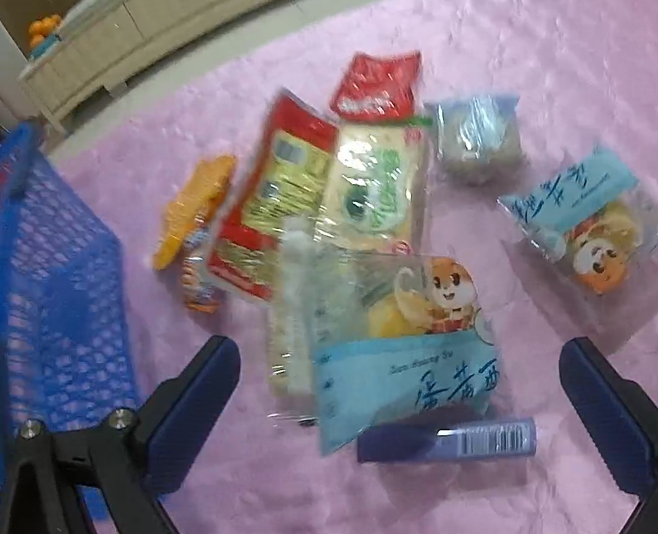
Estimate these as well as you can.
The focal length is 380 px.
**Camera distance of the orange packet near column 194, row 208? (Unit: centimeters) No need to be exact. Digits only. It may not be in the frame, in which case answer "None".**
24

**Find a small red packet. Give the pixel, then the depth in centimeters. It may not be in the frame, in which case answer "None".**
column 375, row 85, 26 cm

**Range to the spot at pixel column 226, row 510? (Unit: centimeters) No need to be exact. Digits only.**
18

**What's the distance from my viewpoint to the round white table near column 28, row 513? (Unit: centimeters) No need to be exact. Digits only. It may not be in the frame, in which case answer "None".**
None

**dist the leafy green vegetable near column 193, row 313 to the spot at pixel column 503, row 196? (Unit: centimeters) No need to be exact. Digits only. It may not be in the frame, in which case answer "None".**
None

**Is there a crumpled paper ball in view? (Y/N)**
N

